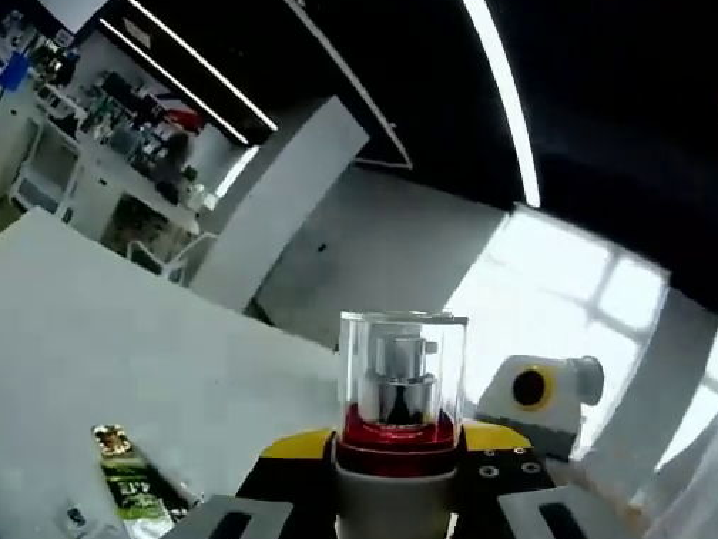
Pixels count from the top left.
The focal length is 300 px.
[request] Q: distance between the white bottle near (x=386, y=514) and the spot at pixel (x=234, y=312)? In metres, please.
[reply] 1.31 metres
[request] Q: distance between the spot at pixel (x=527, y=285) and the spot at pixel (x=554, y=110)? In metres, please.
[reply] 1.52 metres
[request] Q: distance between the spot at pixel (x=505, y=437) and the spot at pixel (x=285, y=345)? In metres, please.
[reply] 1.32 metres
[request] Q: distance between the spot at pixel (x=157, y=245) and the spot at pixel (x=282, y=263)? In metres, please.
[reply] 1.76 metres
